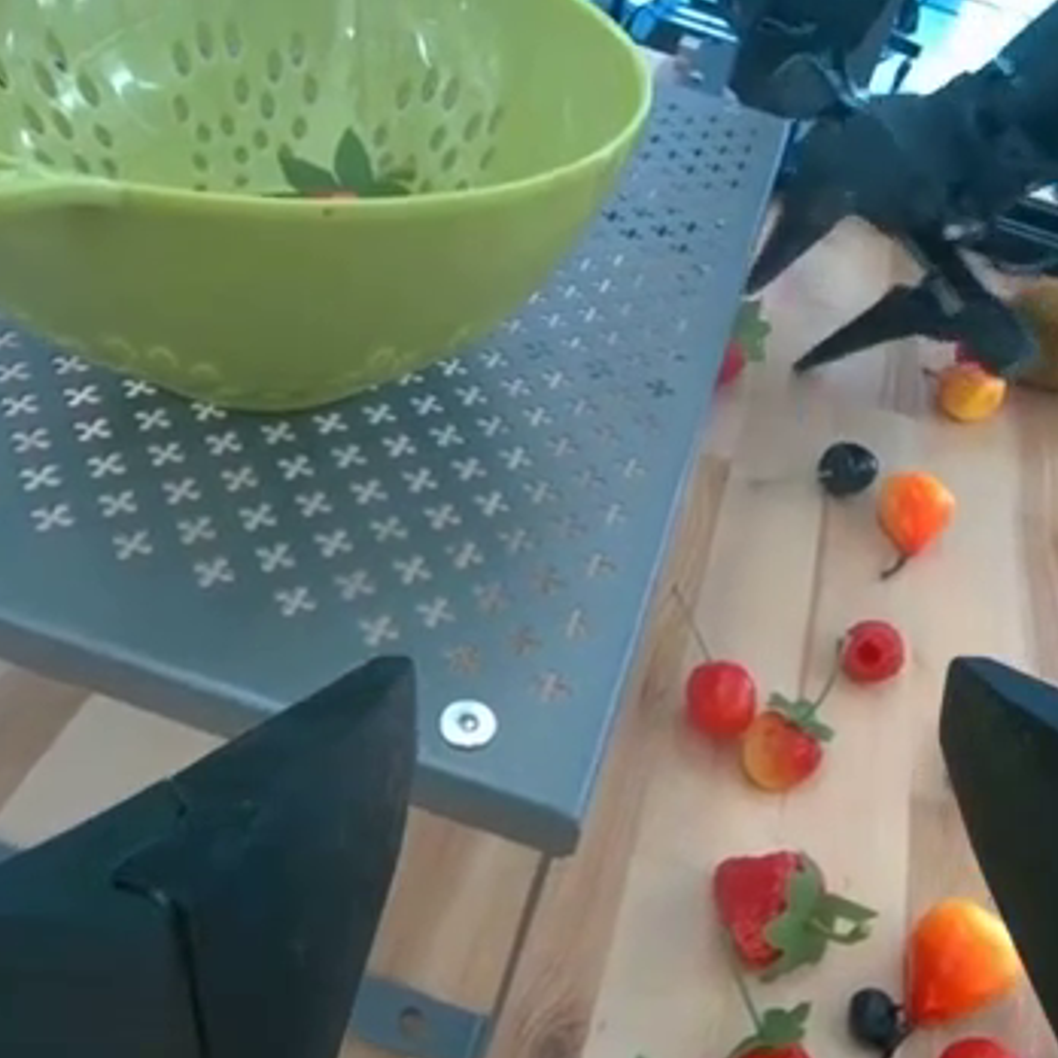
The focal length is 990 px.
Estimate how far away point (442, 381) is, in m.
0.206
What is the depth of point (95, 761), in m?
0.285
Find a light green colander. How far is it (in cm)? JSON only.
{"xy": [92, 129], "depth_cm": 21.8}
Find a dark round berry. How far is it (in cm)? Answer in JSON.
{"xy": [849, 463], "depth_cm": 44.2}
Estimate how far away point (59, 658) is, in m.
0.149
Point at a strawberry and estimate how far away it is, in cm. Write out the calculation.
Location: (779, 916)
Opposite edges: (769, 856), (816, 958)
Span in the image = √((816 − 769)² + (958 − 856)²) = 112 px
Real span ≈ 3.0 cm
Distance = focal length × real span ÷ span in the image = 990 × 3.0 ÷ 112 = 26.5 cm
